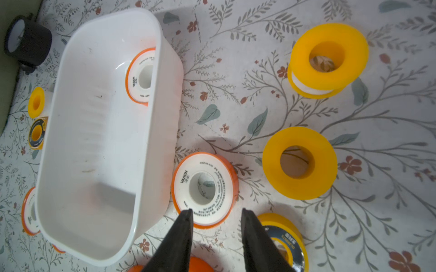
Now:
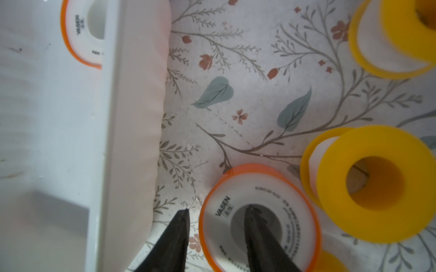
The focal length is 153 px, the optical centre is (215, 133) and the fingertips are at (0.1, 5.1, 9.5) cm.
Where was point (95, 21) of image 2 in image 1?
[143, 79]
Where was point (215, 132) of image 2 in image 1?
[209, 138]
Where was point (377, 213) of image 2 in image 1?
[299, 180]
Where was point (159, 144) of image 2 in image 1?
[175, 148]
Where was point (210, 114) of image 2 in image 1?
[206, 128]
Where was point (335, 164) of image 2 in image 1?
[272, 151]
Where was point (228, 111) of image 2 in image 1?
[217, 125]
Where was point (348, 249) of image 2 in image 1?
[300, 217]
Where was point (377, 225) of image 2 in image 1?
[300, 188]
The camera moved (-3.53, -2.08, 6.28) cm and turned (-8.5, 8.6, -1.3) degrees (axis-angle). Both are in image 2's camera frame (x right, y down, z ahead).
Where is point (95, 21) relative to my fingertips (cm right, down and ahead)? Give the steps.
Same point in image 1: (143, 79)
Lens distortion: small
With the camera's turn undone = (143, 79) rotated by (8.5, -8.6, 1.3) degrees = (108, 43)
Shift in y = 43 - 21 = 22 px
Pixels from centre = 43 - 133 = -90 px
Depth = (focal length · move down - pixels from centre · move ahead) / shift = (153 · (-2.08) - (-90) · 6.28) / 22 = (-318.24 - (-565.2)) / 22 = 246.96 / 22 = 11.2 cm
Right of the camera ≈ -8.9 cm
Down from the camera ≈ -7.7 cm
Offset = (right, down, depth) - fingertips = (-8.9, -7.7, 11.2) - (0.1, 5.1, 9.5) = (-9.0, -12.8, 1.7) cm
Between the fingers? no
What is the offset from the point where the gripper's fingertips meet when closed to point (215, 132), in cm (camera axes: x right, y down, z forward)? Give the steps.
Same point in image 1: (209, 138)
Lens distortion: small
With the camera's turn undone = (209, 138) rotated by (8.5, -8.6, 1.3) degrees = (186, 115)
Shift in x = 186 - 215 = -29 px
Pixels from centre = 186 - 215 = -29 px
Depth = (focal length · move right - pixels from centre · move ahead) / shift = (153 · (-3.53) - (-29) · 6.28) / (-29) = (-540.09 - (-182.12)) / (-29) = -357.97 / (-29) = 12.3 cm
Right of the camera = (x - centre x) · depth / focal length = (215 - 215) · 12.3 / 153 = 0.0 cm
Down from the camera = (y - centre y) · depth / focal length = (132 - 133) · 12.3 / 153 = -0.1 cm
Offset = (right, down, depth) - fingertips = (0.0, -0.1, 12.3) - (0.1, 5.1, 9.5) = (-0.1, -5.2, 2.8) cm
Between the fingers? no
